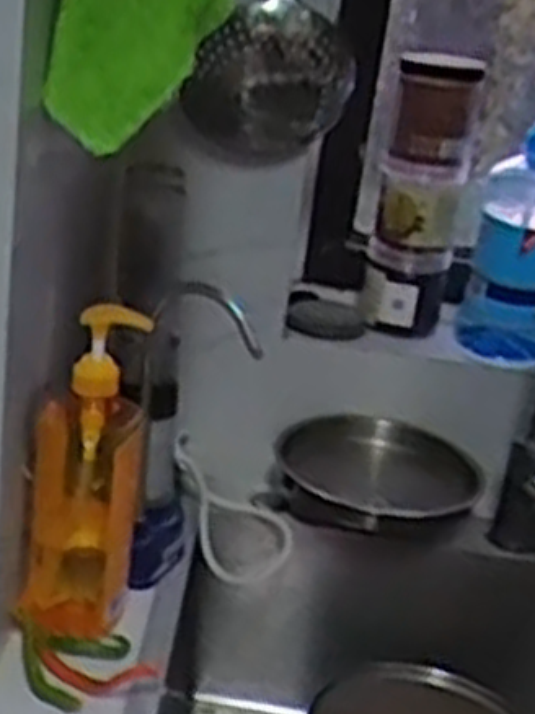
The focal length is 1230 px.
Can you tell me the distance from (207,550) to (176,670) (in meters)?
0.14

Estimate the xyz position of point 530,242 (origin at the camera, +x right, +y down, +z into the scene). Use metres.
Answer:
(0.264, -0.116, 1.281)

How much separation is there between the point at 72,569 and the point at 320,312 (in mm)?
458

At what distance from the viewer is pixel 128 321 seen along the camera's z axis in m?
0.91

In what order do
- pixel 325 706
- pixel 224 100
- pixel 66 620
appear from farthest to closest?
pixel 325 706, pixel 224 100, pixel 66 620

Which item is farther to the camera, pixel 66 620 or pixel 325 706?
pixel 325 706

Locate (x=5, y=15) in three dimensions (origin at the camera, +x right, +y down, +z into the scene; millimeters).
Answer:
(-153, -200, 709)

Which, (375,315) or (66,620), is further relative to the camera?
(375,315)

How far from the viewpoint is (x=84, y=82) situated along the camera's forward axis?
786 millimetres

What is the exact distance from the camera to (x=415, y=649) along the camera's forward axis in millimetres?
1210

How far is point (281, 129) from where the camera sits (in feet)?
3.82

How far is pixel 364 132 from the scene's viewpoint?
4.214 ft

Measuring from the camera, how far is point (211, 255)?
1.24 metres

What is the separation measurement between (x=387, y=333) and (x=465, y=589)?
0.28m

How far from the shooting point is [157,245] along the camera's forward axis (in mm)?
1048

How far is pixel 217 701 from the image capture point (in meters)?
1.25

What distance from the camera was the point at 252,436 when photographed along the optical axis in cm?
129.5

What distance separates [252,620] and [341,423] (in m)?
0.23

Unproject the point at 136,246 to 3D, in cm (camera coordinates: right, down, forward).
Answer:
(-11.1, -9.3, 103.1)

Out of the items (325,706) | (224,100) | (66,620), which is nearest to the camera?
(66,620)

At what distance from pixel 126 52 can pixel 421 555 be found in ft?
2.04

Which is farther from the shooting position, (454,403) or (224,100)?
(454,403)

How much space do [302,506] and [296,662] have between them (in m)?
0.16
